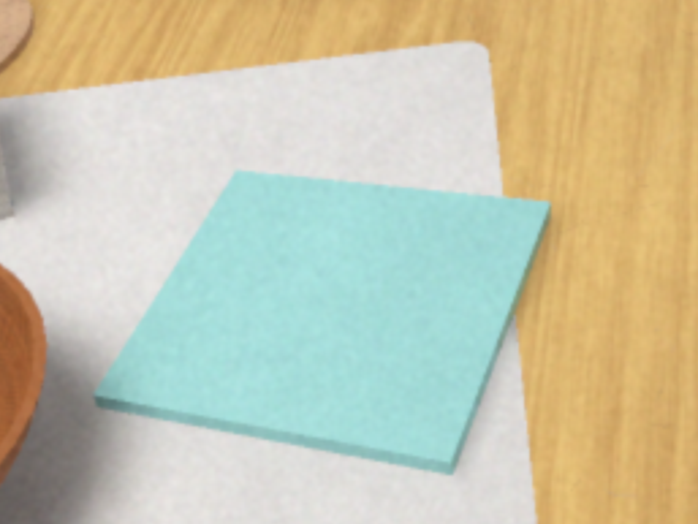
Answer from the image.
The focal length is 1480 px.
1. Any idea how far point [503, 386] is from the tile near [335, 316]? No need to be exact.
47 millimetres
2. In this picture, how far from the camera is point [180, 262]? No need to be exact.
401 millimetres
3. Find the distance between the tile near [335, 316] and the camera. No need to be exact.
376 millimetres
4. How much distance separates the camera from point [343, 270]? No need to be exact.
389 millimetres
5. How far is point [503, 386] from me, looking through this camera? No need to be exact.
356 millimetres
